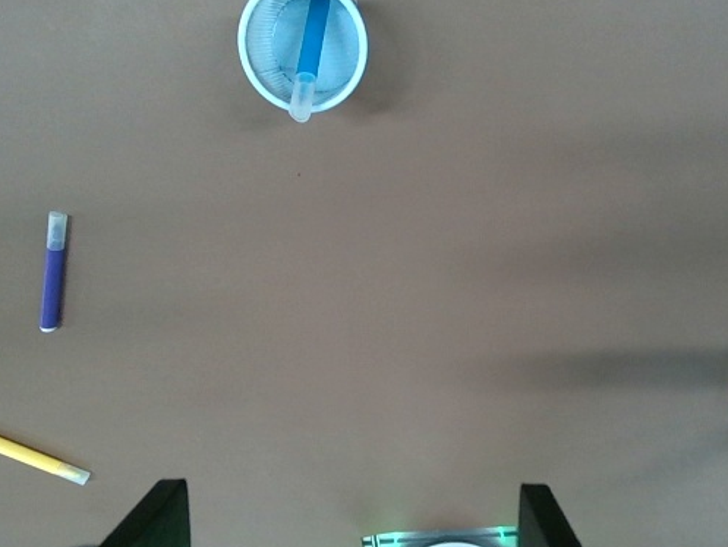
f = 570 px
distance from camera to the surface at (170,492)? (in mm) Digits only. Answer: 141
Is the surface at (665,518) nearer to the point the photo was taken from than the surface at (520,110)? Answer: No.
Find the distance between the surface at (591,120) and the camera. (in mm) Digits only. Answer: 501
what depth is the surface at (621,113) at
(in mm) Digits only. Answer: 497
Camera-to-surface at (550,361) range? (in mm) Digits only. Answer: 597
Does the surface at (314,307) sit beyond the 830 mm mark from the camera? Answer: No.
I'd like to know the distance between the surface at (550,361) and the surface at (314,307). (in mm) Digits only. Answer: 258
